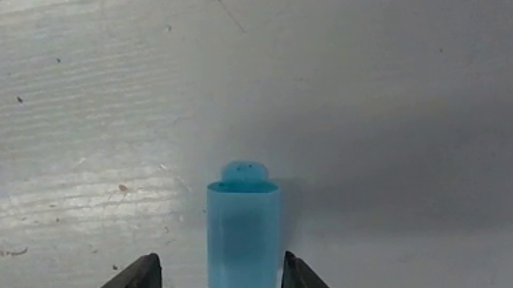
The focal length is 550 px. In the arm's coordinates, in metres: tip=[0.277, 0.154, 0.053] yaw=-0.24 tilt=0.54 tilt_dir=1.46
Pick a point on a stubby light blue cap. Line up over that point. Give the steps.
Stubby light blue cap: at (244, 233)
Going straight down, the gripper lands at: (230, 231)
Error right in the image: about 0.004 m
Error up in the image: about 0.000 m
Image right, in the arm's axes = (cos(yaw), sin(yaw)) = (cos(-0.24), sin(-0.24)) = (0.971, -0.238)
Image up, in the arm's axes = (-sin(yaw), cos(yaw)) = (0.238, 0.971)
Move = error right * image right + error up * image up = 0.004 * (0.971, -0.238) + 0.000 * (0.238, 0.971) = (0.004, -0.001) m
Target = tip + move = (0.277, 0.154) + (0.004, -0.001) = (0.281, 0.153) m
Distance to move = sqrt(0.004^2 + (-0.001)^2) = 0.004 m
Lined up before moving (within 0.02 m)? 0.004 < 0.02, so yes
